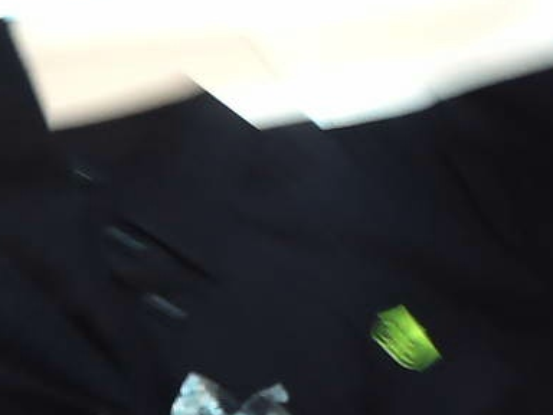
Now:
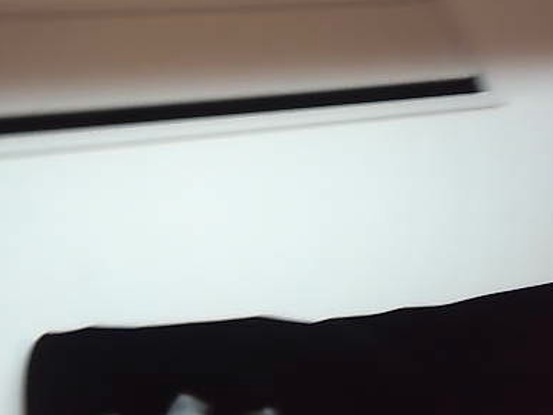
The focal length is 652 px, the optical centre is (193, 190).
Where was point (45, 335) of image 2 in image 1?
out of view
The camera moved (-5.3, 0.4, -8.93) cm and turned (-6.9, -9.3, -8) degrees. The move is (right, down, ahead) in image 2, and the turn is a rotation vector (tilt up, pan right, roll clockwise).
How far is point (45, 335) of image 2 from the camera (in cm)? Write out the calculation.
In image 1: out of view, so can't triangulate
Estimated depth ≈ 31.6 cm
